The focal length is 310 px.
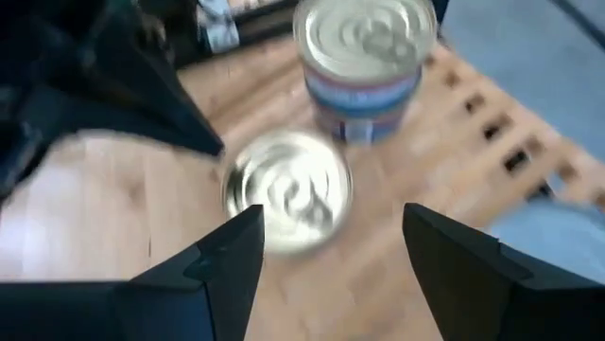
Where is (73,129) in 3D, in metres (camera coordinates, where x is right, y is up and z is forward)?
(-0.109, 0.020, 0.145)

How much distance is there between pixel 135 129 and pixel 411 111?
0.675ft

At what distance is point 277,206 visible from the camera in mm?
195

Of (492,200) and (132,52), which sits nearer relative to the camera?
(132,52)

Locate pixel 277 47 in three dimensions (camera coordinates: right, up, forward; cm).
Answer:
(-4.1, 20.9, 52.5)

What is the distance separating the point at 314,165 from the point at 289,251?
0.056 meters

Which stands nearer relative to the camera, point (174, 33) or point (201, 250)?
point (201, 250)

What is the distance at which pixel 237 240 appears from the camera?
0.077 metres

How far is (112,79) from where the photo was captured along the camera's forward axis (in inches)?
5.62

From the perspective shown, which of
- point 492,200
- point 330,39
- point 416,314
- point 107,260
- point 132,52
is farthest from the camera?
point 107,260

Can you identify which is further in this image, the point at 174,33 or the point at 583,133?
the point at 583,133

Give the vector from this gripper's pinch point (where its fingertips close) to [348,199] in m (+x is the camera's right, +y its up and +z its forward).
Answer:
(0.019, 0.001, 0.082)

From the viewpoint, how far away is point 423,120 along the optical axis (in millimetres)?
252

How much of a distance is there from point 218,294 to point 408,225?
0.064 m

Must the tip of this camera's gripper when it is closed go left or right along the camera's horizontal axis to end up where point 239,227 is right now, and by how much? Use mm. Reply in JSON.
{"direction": "left", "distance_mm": 28}

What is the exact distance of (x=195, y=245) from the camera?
7.5 cm

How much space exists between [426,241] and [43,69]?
0.170m

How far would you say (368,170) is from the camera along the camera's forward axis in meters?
0.242

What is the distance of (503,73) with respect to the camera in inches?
52.74

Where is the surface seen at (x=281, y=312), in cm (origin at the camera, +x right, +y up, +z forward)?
(-2.4, -16.8, 36.4)

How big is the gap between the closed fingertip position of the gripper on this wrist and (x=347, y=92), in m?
0.107

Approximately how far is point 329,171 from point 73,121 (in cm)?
13.8

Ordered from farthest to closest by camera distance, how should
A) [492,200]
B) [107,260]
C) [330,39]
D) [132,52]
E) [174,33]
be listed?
1. [174,33]
2. [107,260]
3. [492,200]
4. [330,39]
5. [132,52]

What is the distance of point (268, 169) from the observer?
0.201 m

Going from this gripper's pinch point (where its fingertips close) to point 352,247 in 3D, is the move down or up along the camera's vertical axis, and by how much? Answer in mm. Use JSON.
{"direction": "down", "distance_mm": 77}

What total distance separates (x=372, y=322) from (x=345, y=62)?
11.50 inches

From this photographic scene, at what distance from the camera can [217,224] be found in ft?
1.365
